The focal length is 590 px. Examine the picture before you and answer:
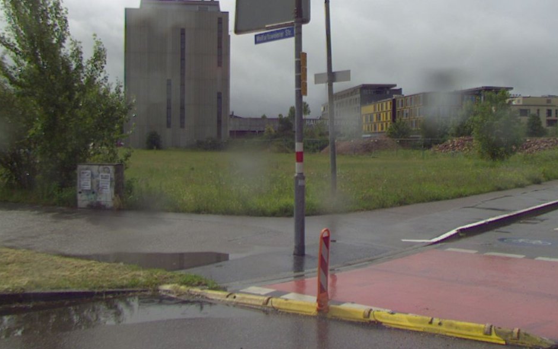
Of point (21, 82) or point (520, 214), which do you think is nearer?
point (520, 214)

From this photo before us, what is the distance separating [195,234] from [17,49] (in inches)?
324

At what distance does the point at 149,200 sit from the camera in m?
13.1

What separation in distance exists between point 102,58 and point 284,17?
27.0 feet

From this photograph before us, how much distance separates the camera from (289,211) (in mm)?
12570

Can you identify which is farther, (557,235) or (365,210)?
(365,210)

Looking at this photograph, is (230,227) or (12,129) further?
(12,129)

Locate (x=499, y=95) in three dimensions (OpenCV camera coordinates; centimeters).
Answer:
(1527, -526, 4093)

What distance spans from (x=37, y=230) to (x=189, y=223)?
2.73 m

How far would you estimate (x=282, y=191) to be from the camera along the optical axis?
15778 millimetres

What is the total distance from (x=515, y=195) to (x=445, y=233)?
760cm

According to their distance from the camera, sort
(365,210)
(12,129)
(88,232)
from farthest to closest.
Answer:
1. (12,129)
2. (365,210)
3. (88,232)

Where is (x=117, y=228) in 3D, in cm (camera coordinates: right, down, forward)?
(-296, 95, 1076)

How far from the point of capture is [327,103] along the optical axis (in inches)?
566

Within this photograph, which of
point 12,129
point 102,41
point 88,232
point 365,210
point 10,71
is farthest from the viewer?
point 12,129

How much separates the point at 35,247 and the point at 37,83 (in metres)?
5.99

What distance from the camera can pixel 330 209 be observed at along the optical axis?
514 inches

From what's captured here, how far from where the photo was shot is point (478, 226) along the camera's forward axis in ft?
37.8

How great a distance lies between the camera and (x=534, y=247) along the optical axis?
9.24 m

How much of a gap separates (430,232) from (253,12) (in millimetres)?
4807

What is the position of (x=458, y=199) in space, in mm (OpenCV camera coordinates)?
(4723, 636, 15659)

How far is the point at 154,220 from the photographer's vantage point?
459 inches

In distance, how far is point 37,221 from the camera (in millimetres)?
11577
